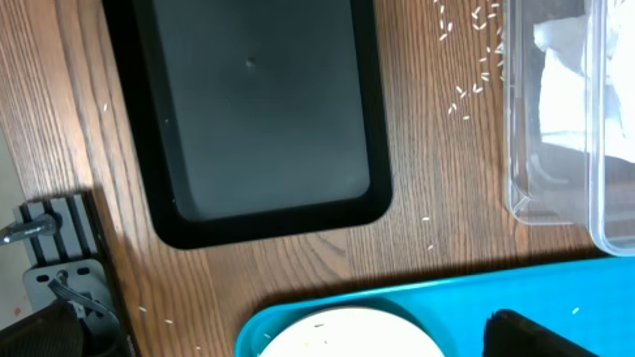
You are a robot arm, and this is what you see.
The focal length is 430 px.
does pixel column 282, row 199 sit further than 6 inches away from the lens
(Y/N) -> Y
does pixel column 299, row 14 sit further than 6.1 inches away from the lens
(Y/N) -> Y
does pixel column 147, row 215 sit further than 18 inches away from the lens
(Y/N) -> N
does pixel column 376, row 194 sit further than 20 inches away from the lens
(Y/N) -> N
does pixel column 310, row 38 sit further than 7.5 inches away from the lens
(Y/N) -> Y
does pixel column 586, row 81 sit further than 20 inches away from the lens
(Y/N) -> N
